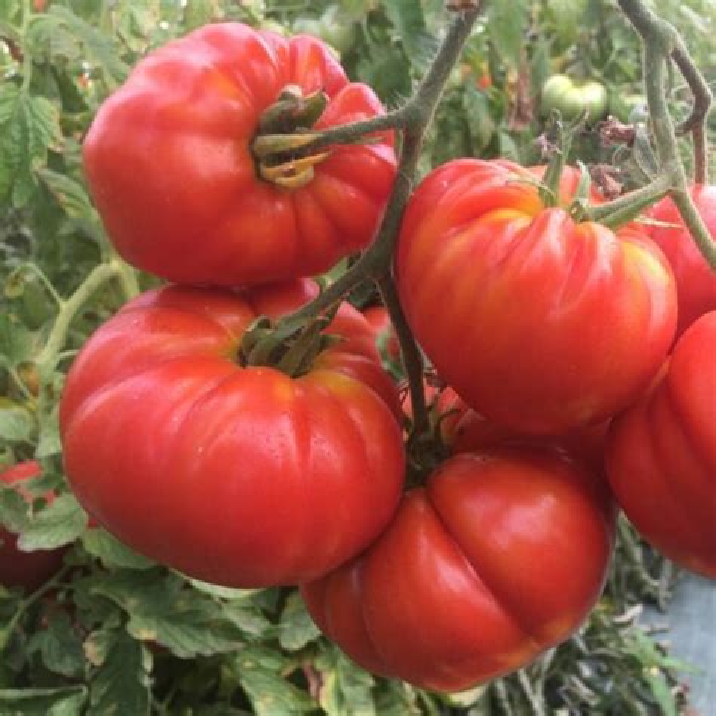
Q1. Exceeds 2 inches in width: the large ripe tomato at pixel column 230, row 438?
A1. yes

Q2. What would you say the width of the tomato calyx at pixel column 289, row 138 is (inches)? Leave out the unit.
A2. 1.2

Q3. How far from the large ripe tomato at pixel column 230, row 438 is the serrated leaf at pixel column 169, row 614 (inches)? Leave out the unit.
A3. 11.7

